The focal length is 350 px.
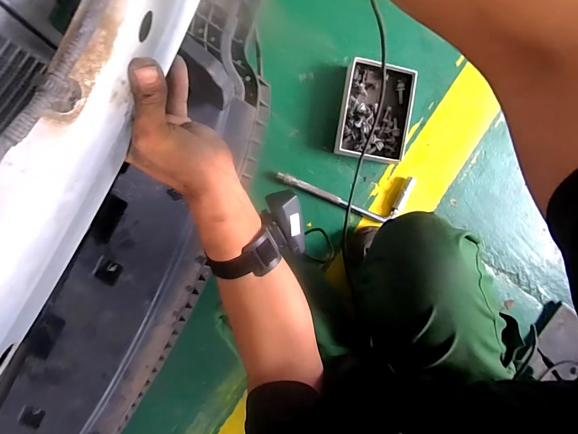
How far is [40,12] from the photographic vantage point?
0.776 feet

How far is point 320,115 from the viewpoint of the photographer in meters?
0.76

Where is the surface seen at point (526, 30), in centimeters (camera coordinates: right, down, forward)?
(10.8, -8.5, 16.1)

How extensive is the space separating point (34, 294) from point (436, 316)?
36.4 centimetres

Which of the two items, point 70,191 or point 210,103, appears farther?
point 210,103

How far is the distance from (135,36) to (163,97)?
42 mm

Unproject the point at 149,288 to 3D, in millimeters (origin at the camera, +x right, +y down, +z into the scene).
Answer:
(-201, 103, 506)

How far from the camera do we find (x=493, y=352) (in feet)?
1.40

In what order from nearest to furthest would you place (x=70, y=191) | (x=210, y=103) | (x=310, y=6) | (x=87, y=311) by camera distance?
(x=70, y=191) → (x=210, y=103) → (x=87, y=311) → (x=310, y=6)

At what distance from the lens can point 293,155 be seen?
751mm

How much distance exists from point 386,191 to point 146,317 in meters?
0.54

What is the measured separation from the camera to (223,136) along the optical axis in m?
0.48

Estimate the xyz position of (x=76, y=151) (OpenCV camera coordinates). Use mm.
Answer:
(-131, -40, 216)

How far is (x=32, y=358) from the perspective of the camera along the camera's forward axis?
0.52 m

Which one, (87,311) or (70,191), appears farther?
(87,311)

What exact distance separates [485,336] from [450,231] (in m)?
0.14

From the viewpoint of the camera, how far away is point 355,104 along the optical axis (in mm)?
743

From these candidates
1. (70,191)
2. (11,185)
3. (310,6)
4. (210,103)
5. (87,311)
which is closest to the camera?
(11,185)

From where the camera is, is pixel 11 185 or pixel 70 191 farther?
pixel 70 191

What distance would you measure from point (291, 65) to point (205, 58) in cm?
46.1

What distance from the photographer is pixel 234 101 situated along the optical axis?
0.48 metres

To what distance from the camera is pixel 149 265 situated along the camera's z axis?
0.50 metres

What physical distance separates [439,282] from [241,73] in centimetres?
37.7
